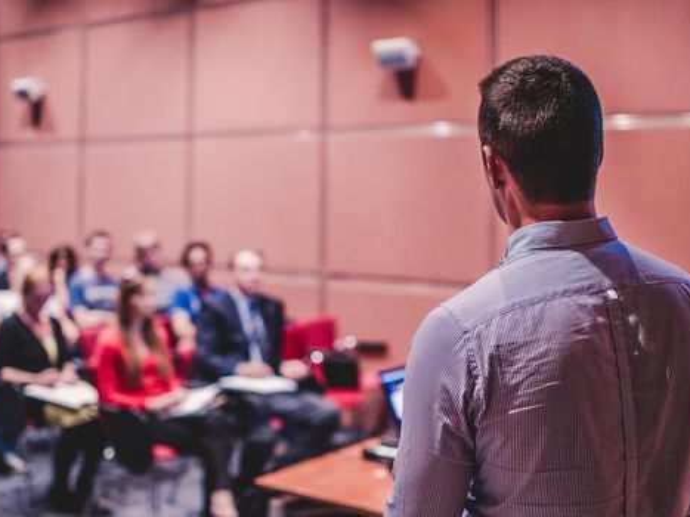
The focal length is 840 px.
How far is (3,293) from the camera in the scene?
620 centimetres

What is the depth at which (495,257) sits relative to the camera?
226 inches

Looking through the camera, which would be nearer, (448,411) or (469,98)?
(448,411)

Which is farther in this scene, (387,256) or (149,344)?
(387,256)

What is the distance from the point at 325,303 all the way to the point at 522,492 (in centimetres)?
538

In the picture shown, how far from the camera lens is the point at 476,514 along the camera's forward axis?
119 cm

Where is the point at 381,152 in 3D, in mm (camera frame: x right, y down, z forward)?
(269, -773, 6182)

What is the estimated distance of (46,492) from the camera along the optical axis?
5.08m

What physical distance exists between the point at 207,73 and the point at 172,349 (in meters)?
2.50

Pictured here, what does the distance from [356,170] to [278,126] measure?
831 millimetres

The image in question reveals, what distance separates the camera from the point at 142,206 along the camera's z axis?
24.8 ft

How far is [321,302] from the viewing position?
6.52 metres

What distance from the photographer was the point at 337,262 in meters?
6.44

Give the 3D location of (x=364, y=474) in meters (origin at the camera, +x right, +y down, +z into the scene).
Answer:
(0.07, 0.85, 3.30)

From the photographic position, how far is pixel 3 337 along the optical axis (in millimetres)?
5048

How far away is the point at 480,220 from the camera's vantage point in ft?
18.9

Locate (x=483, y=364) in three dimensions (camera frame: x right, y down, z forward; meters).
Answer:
(0.18, 0.14, 1.13)

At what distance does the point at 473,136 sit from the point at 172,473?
10.0 ft

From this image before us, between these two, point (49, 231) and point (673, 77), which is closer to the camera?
point (673, 77)

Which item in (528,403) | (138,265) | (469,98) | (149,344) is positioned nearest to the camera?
(528,403)

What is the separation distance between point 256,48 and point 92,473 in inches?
145

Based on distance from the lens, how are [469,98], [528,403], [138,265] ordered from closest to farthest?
[528,403], [469,98], [138,265]

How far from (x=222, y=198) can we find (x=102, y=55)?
206 cm
